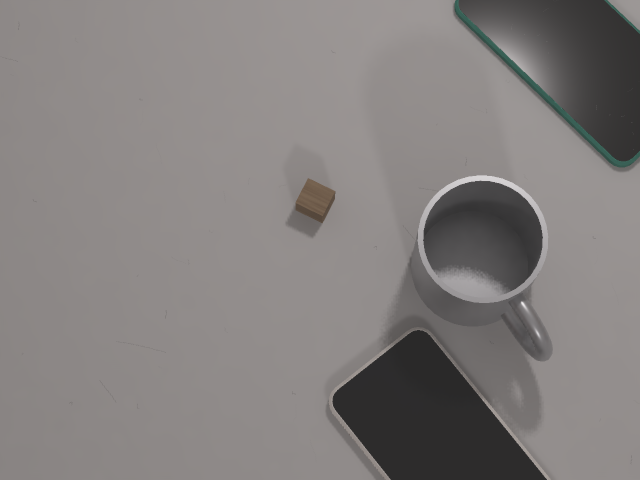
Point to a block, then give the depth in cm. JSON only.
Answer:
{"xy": [315, 200], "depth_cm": 108.5}

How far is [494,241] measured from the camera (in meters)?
1.10

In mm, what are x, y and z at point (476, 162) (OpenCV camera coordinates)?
(93, -46, 1111)

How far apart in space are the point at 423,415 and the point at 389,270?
0.291ft

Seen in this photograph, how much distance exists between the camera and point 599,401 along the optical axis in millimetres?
1081

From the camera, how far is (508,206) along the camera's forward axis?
3.491 feet

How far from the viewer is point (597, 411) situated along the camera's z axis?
1.08m

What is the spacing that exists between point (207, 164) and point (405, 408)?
7.36 inches

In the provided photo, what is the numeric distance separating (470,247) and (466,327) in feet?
0.15

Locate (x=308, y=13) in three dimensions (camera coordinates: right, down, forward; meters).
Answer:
(-0.007, -0.137, 1.130)

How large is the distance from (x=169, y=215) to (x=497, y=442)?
9.19 inches

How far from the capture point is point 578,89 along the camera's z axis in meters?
1.11

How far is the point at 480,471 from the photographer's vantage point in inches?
41.90

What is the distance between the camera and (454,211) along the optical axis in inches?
43.07

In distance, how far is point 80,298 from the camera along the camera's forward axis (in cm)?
109.4
